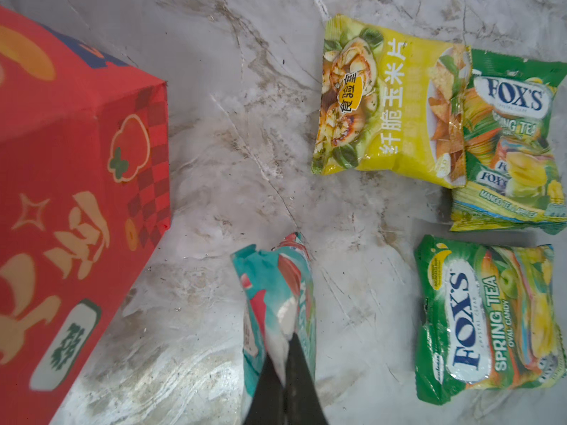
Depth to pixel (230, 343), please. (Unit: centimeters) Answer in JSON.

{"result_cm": 20.1}

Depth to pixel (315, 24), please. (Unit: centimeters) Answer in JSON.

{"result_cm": 23.2}

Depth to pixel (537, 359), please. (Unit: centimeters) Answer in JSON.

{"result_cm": 20.5}

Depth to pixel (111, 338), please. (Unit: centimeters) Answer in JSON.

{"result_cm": 18.6}

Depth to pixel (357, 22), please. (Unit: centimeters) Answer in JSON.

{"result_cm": 19.6}

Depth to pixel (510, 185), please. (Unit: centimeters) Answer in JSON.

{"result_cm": 21.3}

